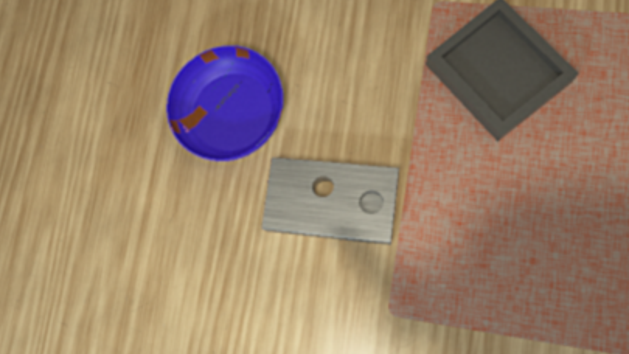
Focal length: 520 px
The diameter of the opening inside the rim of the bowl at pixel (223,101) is 9.7cm.
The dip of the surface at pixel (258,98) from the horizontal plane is 0°.
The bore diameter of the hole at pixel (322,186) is 1.7cm.
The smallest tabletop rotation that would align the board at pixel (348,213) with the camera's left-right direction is 8°.
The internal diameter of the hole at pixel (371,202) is 1.9cm.
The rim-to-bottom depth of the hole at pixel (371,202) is 1.2cm.
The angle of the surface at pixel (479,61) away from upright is 90°.
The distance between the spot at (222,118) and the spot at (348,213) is 14.1cm.
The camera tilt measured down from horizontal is 73°.
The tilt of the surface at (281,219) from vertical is 90°.
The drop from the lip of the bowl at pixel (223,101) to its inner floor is 2.1cm.
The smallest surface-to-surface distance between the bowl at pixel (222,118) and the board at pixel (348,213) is 1.2cm.
